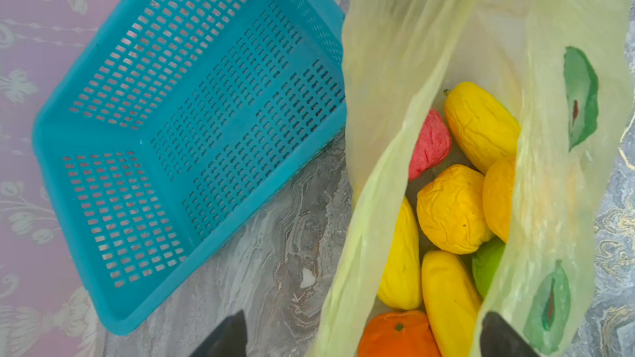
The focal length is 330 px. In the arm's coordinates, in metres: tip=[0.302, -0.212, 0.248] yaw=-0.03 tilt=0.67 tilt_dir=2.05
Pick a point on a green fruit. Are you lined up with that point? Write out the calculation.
Green fruit: pixel (487, 257)
Where the gripper would land if lowered vertically: (440, 236)
Error right in the picture ≈ 0.035 m
Error up in the picture ≈ -0.015 m
Picture right, in the arm's axes = (cos(yaw), sin(yaw)) = (cos(-0.03), sin(-0.03)) = (1.000, -0.030)
Picture up, in the arm's axes = (-sin(yaw), cos(yaw)) = (0.030, 1.000)
Move = error right · picture right + error up · picture up = 0.035 · (1.000, -0.030) + (-0.015) · (0.030, 1.000) = (0.035, -0.016) m
Target = tip + move = (0.302, -0.212) + (0.035, -0.016) = (0.337, -0.228) m
Length of the move = √(0.035² + (-0.016)²) = 0.038 m
Lined up (within 0.02 m)? 0.038 ≥ 0.02, so no
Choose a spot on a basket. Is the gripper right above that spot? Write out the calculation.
Basket: pixel (197, 101)
Where the gripper would land if lowered vertically: (440, 236)
Error right in the picture ≈ -0.314 m
Error up in the picture ≈ 0.142 m
Picture right, in the arm's axes = (cos(yaw), sin(yaw)) = (cos(-0.03), sin(-0.03)) = (1.000, -0.030)
Picture up, in the arm's axes = (-sin(yaw), cos(yaw)) = (0.030, 1.000)
Move = error right · picture right + error up · picture up = -0.314 · (1.000, -0.030) + 0.142 · (0.030, 1.000) = (-0.310, 0.151) m
Target = tip + move = (0.302, -0.212) + (-0.310, 0.151) = (-0.008, -0.061) m
Length of the move = √((-0.310)² + 0.151²) = 0.345 m
Lined up (within 0.02 m)? 0.345 ≥ 0.02, so no
